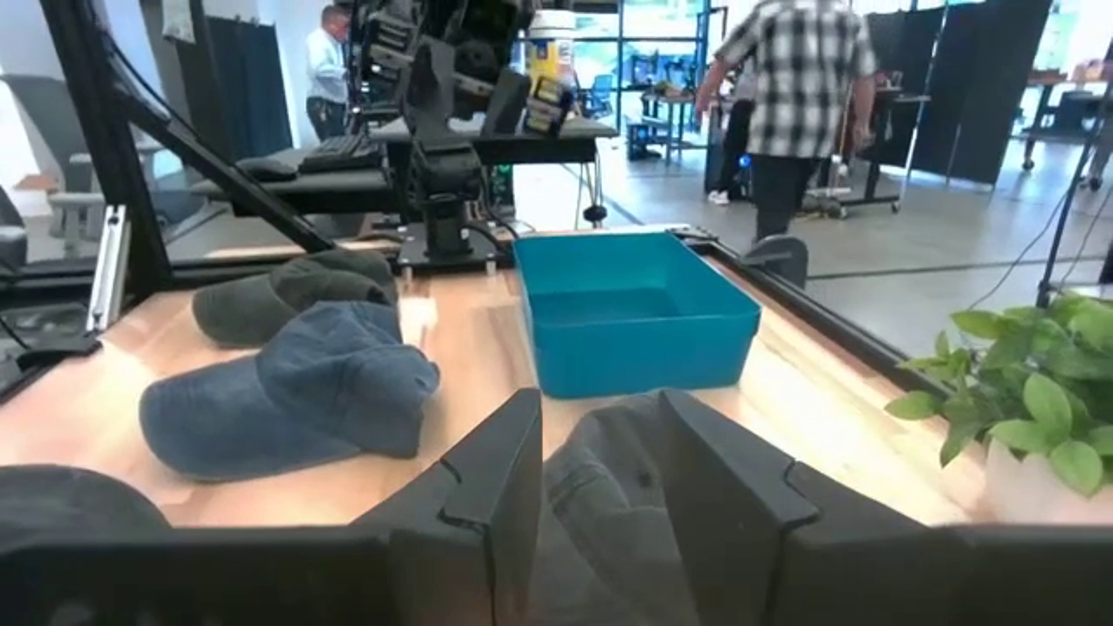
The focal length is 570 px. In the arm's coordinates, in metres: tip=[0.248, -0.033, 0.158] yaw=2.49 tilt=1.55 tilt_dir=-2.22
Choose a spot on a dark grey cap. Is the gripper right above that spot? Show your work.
Dark grey cap: pixel (609, 459)
Going straight down, the gripper lands: below the picture
Offset right in the picture ≈ 0.020 m
Offset up in the picture ≈ 0.161 m
Picture right, in the arm's axes = (cos(yaw), sin(yaw)) = (cos(2.49), sin(2.49)) = (-0.795, 0.606)
Picture up, in the arm's axes = (-sin(yaw), cos(yaw)) = (-0.606, -0.795)
Move = offset right · picture right + offset up · picture up = 0.020 · (-0.795, 0.606) + 0.161 · (-0.606, -0.795) = (-0.113, -0.116) m
New position = tip + move = (0.248, -0.033) + (-0.113, -0.116) = (0.135, -0.149) m
Length of the move = √((-0.113)² + (-0.116)²) = 0.162 m
Lined up (within 0.02 m)? 0.162 ≥ 0.02, so no
